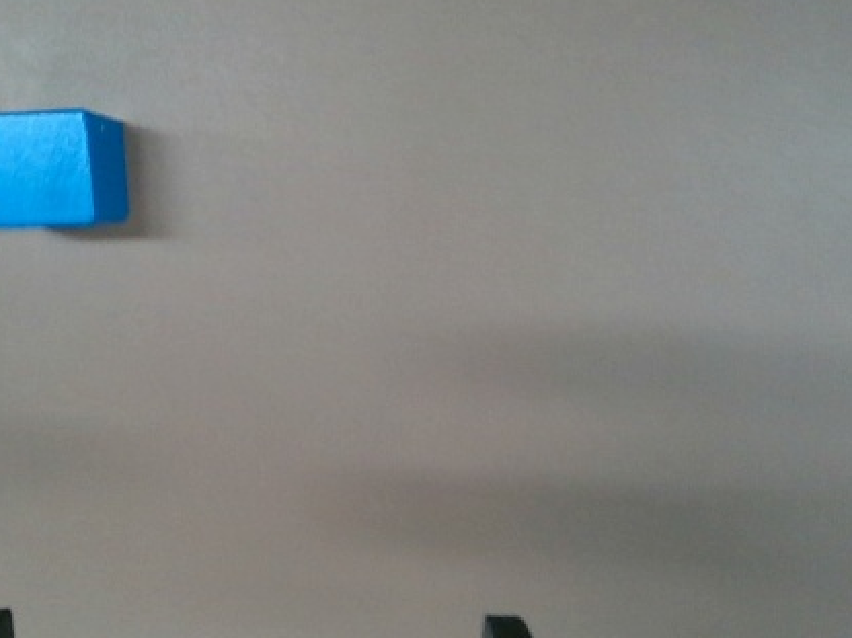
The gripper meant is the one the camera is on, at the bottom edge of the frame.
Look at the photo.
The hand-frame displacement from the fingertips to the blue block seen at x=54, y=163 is 95 mm to the left, 116 mm up and 187 mm forward.
